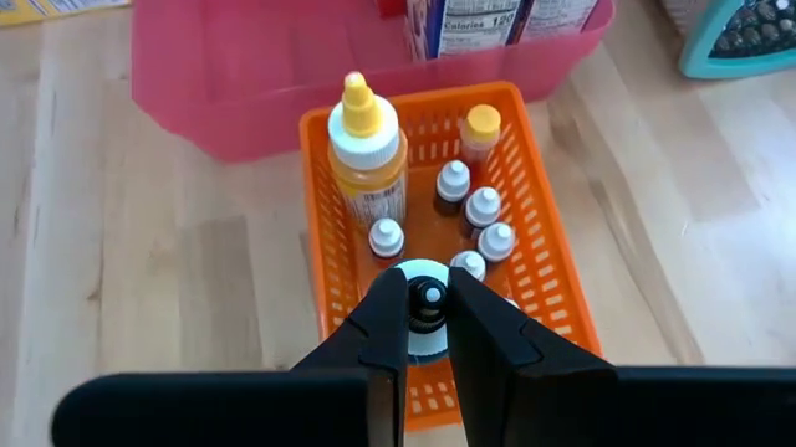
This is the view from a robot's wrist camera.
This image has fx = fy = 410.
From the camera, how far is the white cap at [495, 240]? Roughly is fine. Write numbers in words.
Eight inches.
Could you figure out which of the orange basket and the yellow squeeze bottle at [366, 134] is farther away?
The orange basket.
